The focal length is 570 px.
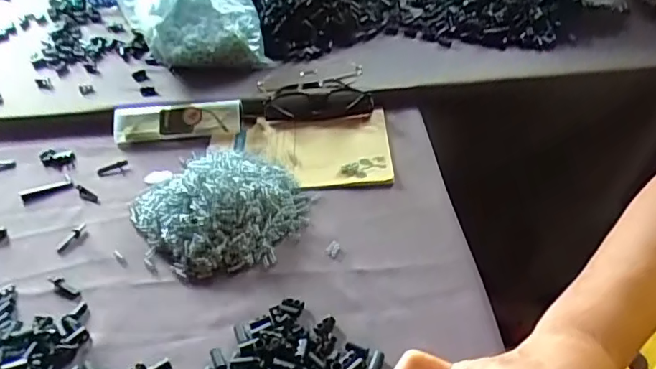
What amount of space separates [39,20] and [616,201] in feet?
3.191

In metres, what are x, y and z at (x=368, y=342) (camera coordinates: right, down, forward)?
(0.033, 0.128, 0.461)

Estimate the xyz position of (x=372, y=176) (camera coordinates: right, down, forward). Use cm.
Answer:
(4.8, -0.9, 61.5)

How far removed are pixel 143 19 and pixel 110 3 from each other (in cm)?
21.7

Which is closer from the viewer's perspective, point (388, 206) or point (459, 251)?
point (459, 251)

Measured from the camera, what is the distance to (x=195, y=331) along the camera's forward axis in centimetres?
48.0

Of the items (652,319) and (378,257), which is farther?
(378,257)

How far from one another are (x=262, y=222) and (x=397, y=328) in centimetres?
16.6

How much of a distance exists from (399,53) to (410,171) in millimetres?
249

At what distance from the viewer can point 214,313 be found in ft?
1.609

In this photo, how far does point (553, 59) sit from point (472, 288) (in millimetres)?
407

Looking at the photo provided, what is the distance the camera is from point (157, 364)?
445 millimetres

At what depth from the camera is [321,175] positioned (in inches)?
24.55

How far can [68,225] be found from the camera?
59.3cm

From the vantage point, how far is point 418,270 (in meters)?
0.508

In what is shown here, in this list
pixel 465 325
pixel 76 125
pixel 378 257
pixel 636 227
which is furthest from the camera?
pixel 76 125

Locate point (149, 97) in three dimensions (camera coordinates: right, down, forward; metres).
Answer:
(-0.232, -0.114, 0.740)

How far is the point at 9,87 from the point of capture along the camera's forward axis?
0.818 meters

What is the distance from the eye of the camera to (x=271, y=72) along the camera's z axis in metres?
0.769

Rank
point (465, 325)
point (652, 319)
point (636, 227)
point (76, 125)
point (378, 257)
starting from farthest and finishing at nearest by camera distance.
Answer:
point (76, 125)
point (378, 257)
point (465, 325)
point (636, 227)
point (652, 319)

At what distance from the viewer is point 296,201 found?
0.582 m

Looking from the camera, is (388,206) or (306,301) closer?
(306,301)

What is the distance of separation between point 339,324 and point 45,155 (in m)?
0.435
